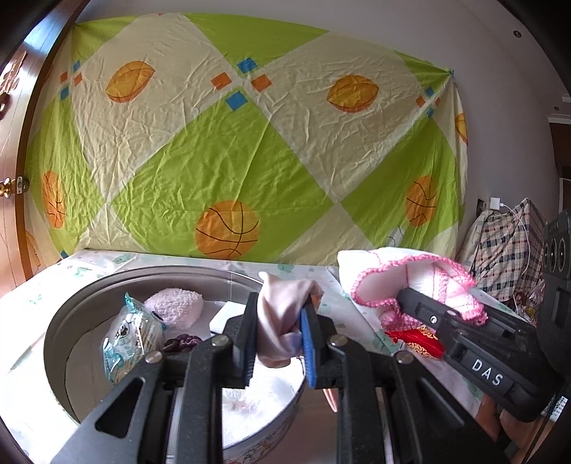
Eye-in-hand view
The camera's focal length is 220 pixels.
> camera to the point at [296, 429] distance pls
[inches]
5.5 inches
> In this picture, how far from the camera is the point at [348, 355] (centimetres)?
6.5 centimetres
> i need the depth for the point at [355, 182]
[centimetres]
49.2 centimetres
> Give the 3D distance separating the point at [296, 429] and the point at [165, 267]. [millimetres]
268 millimetres
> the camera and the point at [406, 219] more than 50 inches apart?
no
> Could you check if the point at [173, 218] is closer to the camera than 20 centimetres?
no
